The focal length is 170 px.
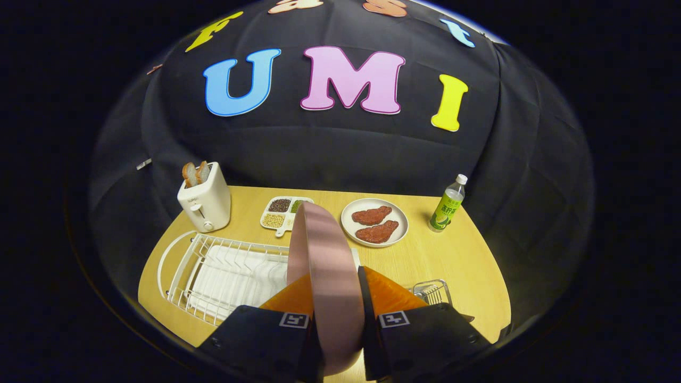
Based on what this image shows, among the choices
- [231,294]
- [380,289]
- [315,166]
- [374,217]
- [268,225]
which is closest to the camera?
[380,289]

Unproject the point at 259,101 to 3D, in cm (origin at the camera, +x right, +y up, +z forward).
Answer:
(-27.9, 36.6, 43.4)

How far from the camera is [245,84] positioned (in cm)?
37.8

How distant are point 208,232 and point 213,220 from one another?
0.06 meters

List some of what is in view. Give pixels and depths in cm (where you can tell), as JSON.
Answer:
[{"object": "white wire dish rack", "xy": [223, 271]}, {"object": "small wire basket", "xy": [432, 291]}, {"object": "pale wooden worktop", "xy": [452, 255], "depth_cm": 40.8}, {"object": "smooth pink plate", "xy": [325, 266]}]

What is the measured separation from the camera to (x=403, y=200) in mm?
624

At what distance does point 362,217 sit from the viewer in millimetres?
499

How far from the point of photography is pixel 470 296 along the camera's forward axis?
28.5cm

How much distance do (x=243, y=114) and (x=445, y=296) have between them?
0.85m

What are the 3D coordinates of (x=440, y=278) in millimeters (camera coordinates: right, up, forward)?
(242, -233, 350)

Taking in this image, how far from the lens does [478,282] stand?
31.7cm

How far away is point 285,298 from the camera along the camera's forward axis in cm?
8.4

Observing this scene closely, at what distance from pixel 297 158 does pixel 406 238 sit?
471mm

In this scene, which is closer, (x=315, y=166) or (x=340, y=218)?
(x=340, y=218)

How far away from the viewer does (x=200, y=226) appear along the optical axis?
36.9 centimetres

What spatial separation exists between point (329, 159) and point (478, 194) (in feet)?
2.67

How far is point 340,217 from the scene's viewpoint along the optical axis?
0.51 metres
